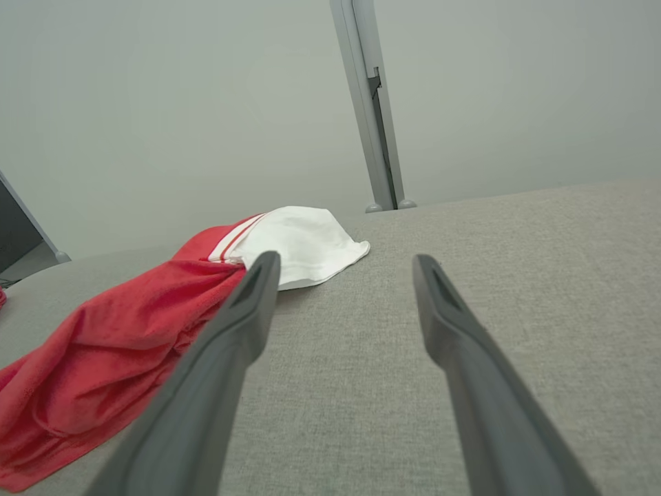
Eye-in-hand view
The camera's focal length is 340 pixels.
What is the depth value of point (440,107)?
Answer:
Roughly 58.3 cm.
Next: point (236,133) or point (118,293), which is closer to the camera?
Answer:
Point (118,293).
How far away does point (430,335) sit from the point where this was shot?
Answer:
Roughly 8.4 cm.
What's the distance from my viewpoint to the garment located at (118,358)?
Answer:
Roughly 21.6 cm.
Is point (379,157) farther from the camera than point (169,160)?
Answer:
No.
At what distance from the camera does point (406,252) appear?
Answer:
Roughly 30.6 cm.
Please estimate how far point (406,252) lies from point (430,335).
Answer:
Roughly 22.8 cm.
